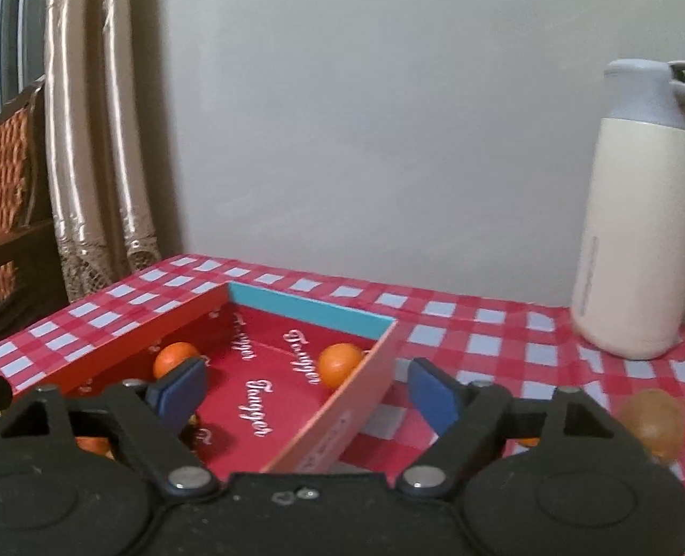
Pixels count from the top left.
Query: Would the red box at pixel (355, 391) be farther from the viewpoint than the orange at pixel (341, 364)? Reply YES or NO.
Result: NO
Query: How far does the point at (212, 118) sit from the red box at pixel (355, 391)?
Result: 0.504 m
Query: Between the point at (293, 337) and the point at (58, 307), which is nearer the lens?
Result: the point at (293, 337)
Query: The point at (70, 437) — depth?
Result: 0.058 m
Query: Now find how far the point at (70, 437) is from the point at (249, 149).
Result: 0.546 m
